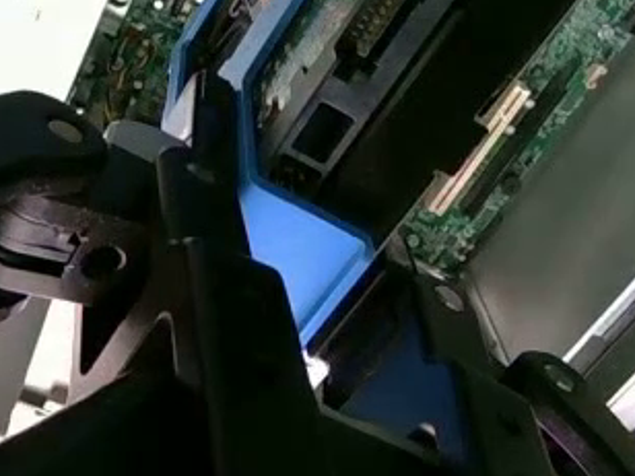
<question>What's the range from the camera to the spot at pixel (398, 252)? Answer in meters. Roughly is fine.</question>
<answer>Close to 0.14 m.</answer>
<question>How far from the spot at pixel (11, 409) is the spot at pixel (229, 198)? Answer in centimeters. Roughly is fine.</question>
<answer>35 cm or so.</answer>
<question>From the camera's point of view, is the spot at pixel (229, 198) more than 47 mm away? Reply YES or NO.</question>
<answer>YES.</answer>
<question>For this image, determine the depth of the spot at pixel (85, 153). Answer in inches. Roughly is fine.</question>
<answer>It's 4 in away.</answer>
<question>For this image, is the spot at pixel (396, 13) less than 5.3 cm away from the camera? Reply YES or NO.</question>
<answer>NO.</answer>
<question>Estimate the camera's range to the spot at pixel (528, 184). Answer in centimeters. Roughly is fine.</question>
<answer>48 cm or so.</answer>
